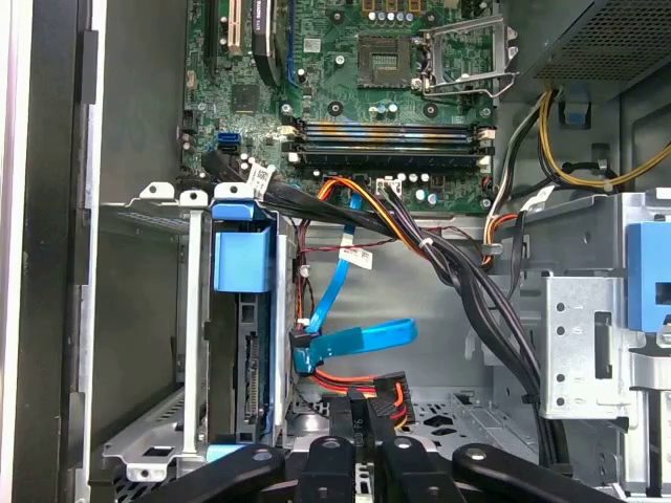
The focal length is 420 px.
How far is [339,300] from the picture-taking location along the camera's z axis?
1.115 ft

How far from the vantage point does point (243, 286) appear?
18.2 cm

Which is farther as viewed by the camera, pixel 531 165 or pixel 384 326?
pixel 531 165

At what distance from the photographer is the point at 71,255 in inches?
6.64

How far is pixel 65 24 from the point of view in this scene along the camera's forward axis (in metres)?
0.169

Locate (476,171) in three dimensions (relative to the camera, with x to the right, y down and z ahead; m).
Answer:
(0.113, -0.067, 0.326)

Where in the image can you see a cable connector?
[380, 388]

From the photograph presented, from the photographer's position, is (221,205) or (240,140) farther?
(240,140)

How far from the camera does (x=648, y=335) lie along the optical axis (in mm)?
178

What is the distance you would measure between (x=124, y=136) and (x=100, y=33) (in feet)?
0.174

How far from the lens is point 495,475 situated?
0.329 ft

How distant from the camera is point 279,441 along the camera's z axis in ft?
0.659

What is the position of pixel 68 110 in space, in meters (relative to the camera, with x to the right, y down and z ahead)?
(-0.108, -0.060, 0.168)

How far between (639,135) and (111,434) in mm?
411

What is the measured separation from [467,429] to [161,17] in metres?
0.342

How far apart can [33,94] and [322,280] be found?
0.728 feet

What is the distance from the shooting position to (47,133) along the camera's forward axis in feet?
0.550

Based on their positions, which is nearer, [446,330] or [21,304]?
[21,304]
